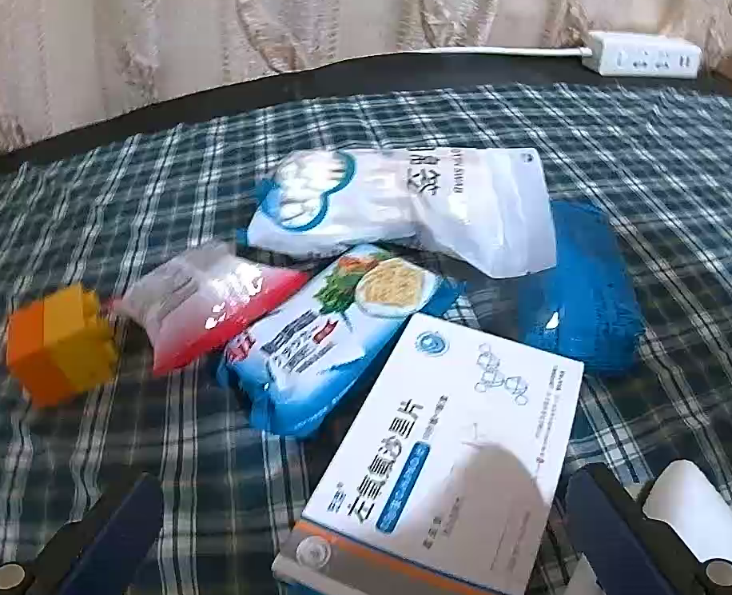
Along the camera's viewing axis, the white plastic tube located at (695,532) is 3 inches out.
The orange-and-yellow block cube located at (65,352) lies at a distance from the blue knitted cloth located at (589,291) of about 8 inches.
The camera is separated from the flat white-and-blue cardboard medicine box located at (429,484) by 5 inches.
